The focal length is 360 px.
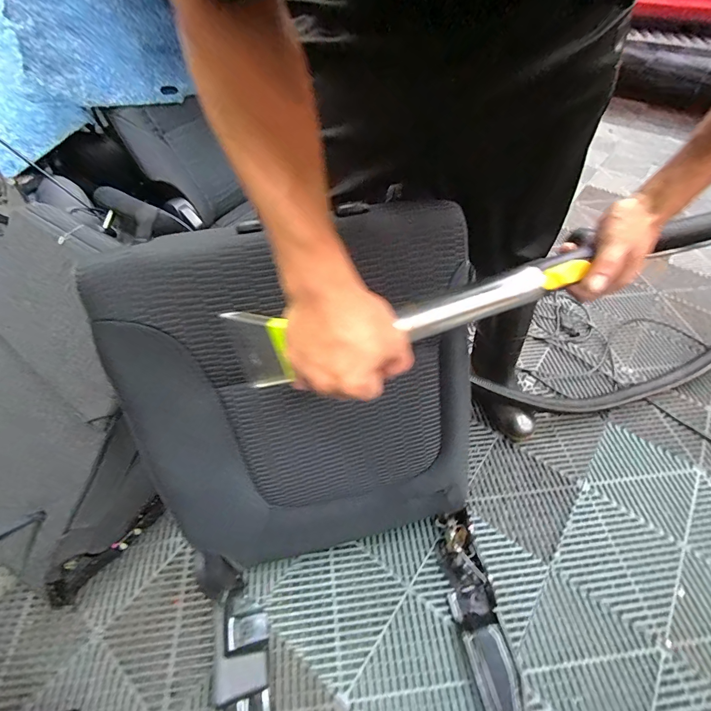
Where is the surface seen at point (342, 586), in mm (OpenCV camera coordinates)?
(-24, 433, 681)

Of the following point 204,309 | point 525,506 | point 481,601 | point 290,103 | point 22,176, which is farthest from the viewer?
point 22,176

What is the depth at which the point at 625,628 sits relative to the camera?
647mm

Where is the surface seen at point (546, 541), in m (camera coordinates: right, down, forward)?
(0.382, 0.373, 0.729)

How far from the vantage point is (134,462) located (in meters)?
0.624

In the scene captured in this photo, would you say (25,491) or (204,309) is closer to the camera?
(204,309)

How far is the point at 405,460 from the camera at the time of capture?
0.568 m

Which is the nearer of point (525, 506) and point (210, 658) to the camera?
point (210, 658)

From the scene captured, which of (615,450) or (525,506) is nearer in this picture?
(525,506)

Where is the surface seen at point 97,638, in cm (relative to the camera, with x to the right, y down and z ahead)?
(-44.8, 49.2, 63.3)

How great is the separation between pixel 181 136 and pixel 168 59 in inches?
7.45

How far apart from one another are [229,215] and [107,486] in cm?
97.7

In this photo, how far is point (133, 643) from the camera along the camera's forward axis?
62.9cm

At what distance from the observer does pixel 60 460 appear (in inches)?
23.24

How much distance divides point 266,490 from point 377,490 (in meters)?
0.172

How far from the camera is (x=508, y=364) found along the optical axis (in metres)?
0.819

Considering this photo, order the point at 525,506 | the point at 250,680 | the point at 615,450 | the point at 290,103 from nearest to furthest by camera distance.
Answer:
the point at 290,103 → the point at 250,680 → the point at 525,506 → the point at 615,450

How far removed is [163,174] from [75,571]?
102.9 cm

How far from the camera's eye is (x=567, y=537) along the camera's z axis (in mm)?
732

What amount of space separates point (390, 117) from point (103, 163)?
1.120 meters

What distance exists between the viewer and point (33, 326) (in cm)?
63.5

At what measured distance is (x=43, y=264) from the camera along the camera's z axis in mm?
647

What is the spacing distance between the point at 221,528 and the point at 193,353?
0.932ft
